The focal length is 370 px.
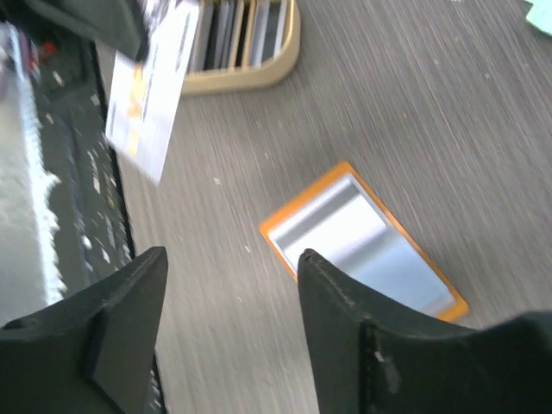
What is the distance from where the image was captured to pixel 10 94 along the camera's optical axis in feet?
1.614

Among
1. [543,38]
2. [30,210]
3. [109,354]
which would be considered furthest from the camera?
[30,210]

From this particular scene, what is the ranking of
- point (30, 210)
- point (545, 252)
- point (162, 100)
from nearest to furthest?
1. point (162, 100)
2. point (545, 252)
3. point (30, 210)

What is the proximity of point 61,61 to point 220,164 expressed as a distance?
0.279 metres

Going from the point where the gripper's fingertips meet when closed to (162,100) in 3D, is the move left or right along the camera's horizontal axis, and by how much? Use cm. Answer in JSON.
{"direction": "left", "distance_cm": 3.4}

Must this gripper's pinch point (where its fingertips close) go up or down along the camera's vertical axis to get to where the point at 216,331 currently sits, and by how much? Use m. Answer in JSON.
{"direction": "down", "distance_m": 0.104}

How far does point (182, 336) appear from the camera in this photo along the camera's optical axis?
1.223ft

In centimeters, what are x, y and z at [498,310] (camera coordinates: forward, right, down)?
(30.6, 17.2, 8.1)

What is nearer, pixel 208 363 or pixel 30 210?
pixel 208 363

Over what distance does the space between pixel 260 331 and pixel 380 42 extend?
11.62 inches

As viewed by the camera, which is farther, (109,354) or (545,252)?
(545,252)

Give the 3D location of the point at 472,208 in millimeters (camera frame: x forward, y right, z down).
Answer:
(322, 159, 1)

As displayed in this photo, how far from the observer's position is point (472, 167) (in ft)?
1.071

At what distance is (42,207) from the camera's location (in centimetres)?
44.4

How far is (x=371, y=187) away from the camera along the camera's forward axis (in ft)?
1.136

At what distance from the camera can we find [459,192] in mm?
326

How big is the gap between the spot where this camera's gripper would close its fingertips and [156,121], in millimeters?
77

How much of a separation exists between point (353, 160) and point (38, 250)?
38.8 cm

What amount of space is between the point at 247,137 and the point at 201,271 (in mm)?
146

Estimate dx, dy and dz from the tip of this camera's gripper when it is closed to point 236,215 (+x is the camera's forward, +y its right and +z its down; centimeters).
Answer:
(22.9, -2.2, -1.2)

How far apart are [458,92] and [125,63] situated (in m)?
0.281

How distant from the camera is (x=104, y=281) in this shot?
101mm

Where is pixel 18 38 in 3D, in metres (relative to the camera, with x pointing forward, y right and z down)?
(0.504, -0.373, -0.246)

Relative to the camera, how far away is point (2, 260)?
0.450 m

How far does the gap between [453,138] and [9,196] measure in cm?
52.4

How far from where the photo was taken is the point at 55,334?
0.060 meters

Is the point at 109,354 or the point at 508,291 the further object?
the point at 508,291
